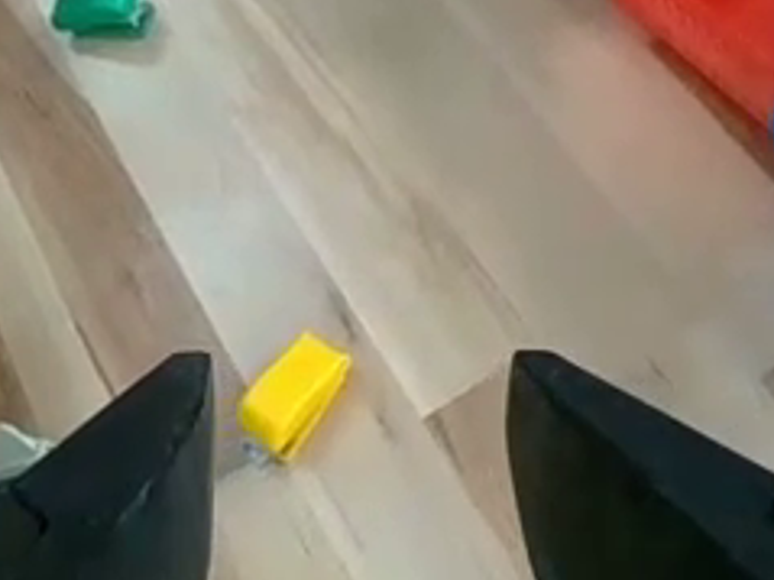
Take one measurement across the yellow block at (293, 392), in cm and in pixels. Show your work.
True size: about 3.7 cm
Edges: (258, 438), (330, 346)
Apparent size = sqrt((330 - 258)^2 + (438 - 346)^2) = 117 px
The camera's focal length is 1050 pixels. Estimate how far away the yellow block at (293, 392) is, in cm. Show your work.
Depth = focal length * true size / apparent size = 1050 * 3.7 / 117 = 33.2 cm
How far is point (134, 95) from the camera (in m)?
0.421
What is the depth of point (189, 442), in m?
0.086
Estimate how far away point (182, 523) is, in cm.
8.4
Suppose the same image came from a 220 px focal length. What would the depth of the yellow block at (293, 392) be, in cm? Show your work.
Depth = focal length * true size / apparent size = 220 * 3.7 / 117 = 7.0 cm
